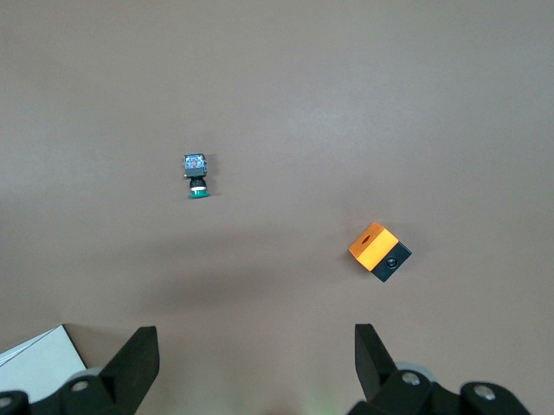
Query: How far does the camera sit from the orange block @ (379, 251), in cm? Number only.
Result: 56.6
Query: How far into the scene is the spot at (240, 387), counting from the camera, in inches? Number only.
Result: 26.9
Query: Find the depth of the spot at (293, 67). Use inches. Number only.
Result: 23.8
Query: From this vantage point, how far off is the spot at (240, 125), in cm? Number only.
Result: 61.9
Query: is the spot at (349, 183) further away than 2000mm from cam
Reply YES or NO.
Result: NO
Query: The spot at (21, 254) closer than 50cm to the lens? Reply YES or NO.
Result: NO
